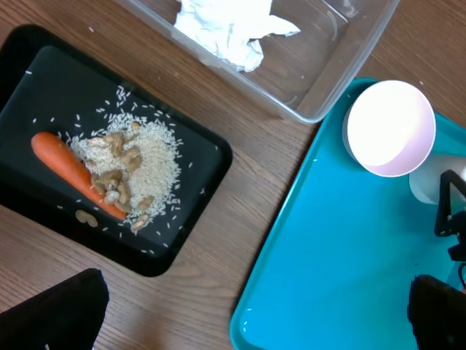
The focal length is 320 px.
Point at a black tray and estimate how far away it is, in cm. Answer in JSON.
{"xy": [45, 84], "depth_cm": 37.0}
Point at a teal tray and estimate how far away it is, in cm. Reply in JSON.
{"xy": [352, 242], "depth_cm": 45.2}
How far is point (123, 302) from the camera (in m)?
0.408
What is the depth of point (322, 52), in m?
0.424
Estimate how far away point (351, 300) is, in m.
0.459
